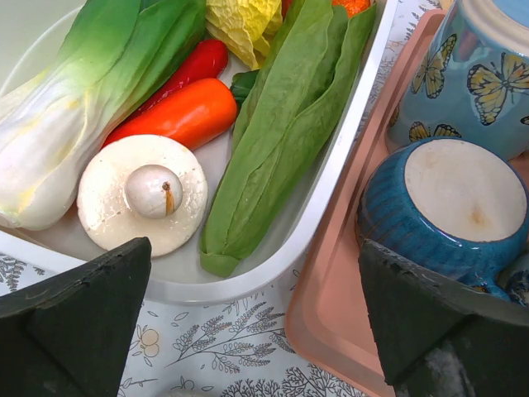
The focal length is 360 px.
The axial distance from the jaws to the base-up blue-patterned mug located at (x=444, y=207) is 28 mm.
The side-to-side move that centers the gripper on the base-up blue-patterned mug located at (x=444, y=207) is 94 mm right.
